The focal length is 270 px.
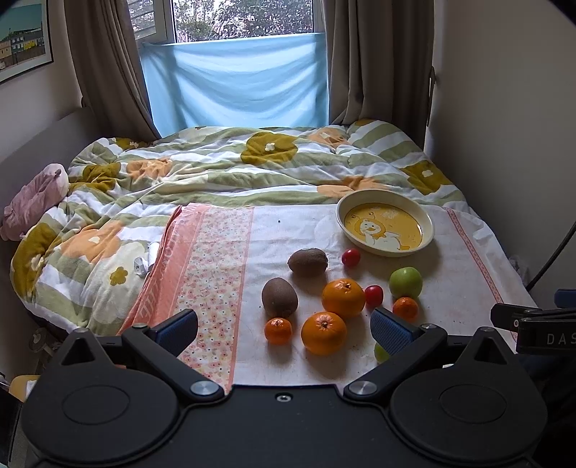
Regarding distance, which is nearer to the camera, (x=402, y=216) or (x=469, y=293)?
(x=469, y=293)

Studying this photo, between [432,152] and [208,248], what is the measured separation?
4.843 feet

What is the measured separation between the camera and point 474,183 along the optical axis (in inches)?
40.29

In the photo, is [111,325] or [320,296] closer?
[320,296]

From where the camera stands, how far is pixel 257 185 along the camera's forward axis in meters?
0.999

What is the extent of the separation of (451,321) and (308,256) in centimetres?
25.8

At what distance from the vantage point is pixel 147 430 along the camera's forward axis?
0.042 meters

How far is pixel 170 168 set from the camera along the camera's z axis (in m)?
1.111

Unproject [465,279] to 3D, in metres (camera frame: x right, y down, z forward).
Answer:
(0.336, 0.053, 0.413)

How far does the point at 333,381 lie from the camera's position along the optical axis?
31.1cm

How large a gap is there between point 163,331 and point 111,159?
144.6cm

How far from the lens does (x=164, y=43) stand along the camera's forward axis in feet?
3.883

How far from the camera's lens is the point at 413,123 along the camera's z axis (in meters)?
1.376

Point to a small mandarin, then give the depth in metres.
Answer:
(278, 331), 0.343 metres

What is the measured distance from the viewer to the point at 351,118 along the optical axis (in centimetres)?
133.9

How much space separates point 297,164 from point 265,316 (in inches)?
31.27

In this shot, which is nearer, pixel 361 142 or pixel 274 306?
pixel 274 306

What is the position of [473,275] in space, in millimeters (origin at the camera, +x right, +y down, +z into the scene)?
(360, 48, 418)
